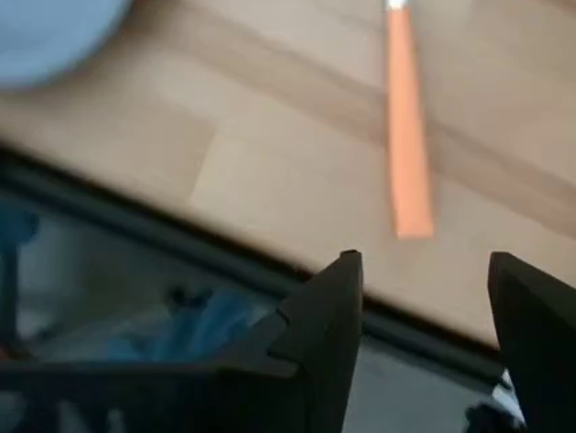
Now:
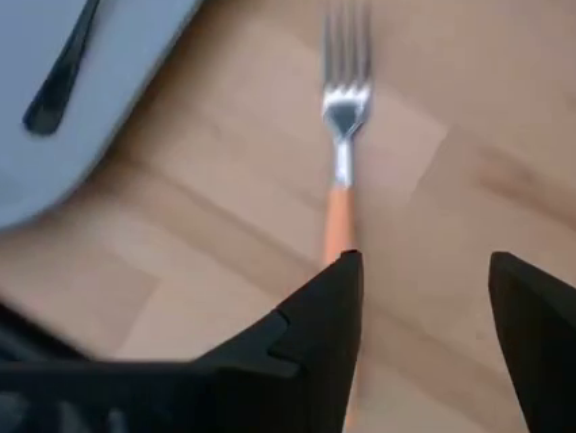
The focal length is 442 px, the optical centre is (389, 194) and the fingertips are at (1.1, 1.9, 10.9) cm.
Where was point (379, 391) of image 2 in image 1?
[451, 202]
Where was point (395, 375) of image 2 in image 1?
[466, 189]
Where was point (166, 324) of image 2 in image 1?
[235, 166]
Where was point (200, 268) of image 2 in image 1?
[260, 107]
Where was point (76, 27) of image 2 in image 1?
out of view
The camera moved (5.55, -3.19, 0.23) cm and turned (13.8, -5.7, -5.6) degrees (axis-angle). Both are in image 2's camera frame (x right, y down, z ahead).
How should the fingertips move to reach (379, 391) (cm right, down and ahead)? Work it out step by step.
Same point in image 1: (451, 202)
Lens distortion: small
Without the rotation = (451, 202) rotated by (-13.8, 5.7, 5.6) degrees = (493, 321)
Parallax in x = 493 − 379 = 114 px
Pixels from centre = 493 − 389 = 104 px
Depth = (focal length × move right − pixels from centre × move ahead) / parallax = (442 × 5.55 − 104 × 0.23) / 114 = (2453.1 − 23.92) / 114 = 2429.18 / 114 = 21.3 cm
Right of the camera = (x − centre x) × depth / focal length = (379 − 389) × 21.3 / 442 = -0.5 cm
Down from the camera = (y − centre y) × depth / focal length = (391 − 194) × 21.3 / 442 = 9.5 cm
From the fingertips = (right, down, depth) − fingertips = (-0.5, 9.5, 21.3) − (1.1, 1.9, 10.9) = (-1.6, 7.6, 10.4) cm
If I closed now, would that point be between the fingertips? no
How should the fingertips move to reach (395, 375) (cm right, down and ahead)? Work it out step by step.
Same point in image 1: (466, 189)
Lens distortion: small
Without the rotation = (466, 189) rotated by (-13.8, 5.7, 5.6) degrees = (510, 309)
Parallax in x = 510 − 395 = 115 px
Pixels from centre = 510 − 389 = 121 px
Depth = (focal length × move right − pixels from centre × move ahead) / parallax = (442 × 5.55 − 121 × 0.23) / 115 = (2453.1 − 27.83) / 115 = 2425.27 / 115 = 21.1 cm
Right of the camera = (x − centre x) × depth / focal length = (395 − 389) × 21.1 / 442 = 0.3 cm
Down from the camera = (y − centre y) × depth / focal length = (375 − 194) × 21.1 / 442 = 8.6 cm
From the fingertips = (right, down, depth) − fingertips = (0.3, 8.6, 21.1) − (1.1, 1.9, 10.9) = (-0.8, 6.7, 10.2) cm
If I closed now, would that point be between the fingertips? no
